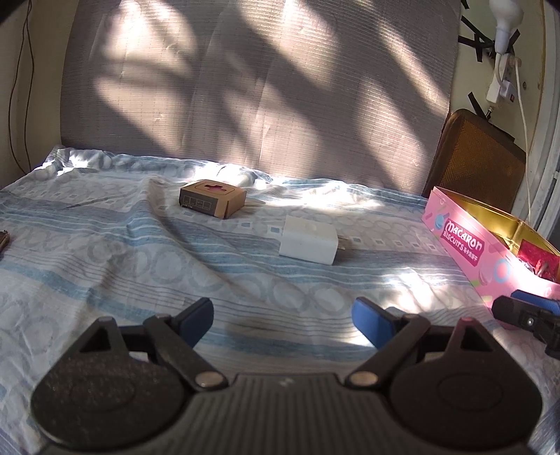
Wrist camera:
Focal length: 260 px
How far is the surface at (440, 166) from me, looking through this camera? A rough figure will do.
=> 18 in.
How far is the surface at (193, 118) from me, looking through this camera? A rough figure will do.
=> 15 in.
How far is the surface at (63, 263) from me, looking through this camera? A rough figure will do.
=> 6 in.
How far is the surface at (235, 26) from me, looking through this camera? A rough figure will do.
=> 12 in.
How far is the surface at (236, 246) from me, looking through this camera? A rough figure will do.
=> 10 in.
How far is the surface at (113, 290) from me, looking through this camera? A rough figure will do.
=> 6 in.
